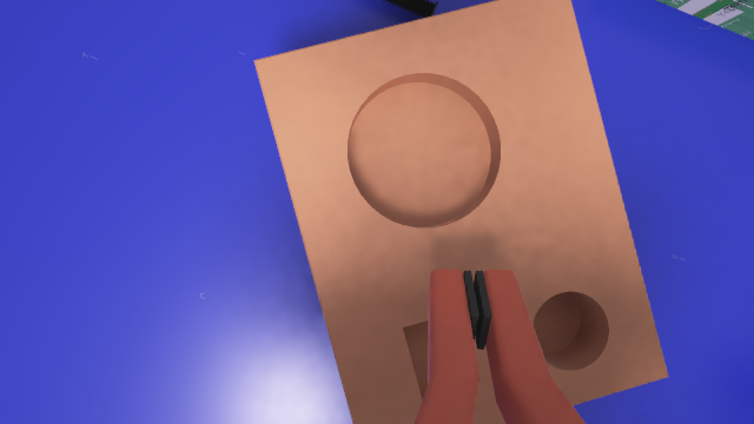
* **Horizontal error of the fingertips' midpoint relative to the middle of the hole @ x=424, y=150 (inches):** 1.5 in
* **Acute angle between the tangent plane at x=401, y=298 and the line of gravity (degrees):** 90°
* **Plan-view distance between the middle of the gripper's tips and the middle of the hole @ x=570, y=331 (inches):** 1.5 in
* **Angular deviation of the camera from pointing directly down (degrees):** 4°
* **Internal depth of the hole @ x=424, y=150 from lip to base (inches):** 0.4 in
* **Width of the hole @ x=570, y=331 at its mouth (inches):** 0.9 in
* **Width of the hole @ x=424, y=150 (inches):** 1.8 in
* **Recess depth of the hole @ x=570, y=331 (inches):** 0.7 in
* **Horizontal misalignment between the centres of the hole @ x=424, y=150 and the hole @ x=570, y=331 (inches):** 2.7 in
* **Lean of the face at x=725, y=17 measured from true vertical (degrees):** 0°
